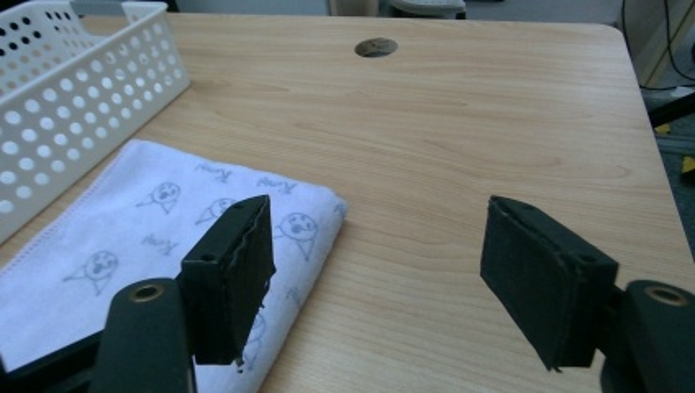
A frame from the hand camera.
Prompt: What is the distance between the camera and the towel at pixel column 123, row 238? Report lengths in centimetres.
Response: 21.5 cm

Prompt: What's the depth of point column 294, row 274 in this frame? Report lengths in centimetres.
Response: 18.7 cm

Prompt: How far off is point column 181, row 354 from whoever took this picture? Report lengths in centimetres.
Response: 5.0 cm

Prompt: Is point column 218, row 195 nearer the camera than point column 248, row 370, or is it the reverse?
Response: Point column 248, row 370

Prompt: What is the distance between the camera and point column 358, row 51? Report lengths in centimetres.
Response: 40.8 cm

